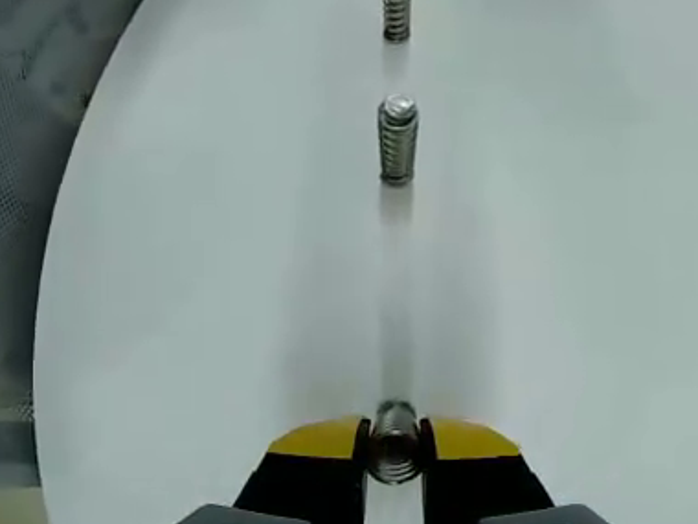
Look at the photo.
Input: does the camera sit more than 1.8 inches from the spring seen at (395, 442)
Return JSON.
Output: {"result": true}
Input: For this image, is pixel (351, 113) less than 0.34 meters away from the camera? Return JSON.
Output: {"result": true}
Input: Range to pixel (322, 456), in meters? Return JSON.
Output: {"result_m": 0.086}
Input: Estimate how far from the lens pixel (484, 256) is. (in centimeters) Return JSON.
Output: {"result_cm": 17.3}
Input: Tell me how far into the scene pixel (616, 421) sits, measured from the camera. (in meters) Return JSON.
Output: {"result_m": 0.146}
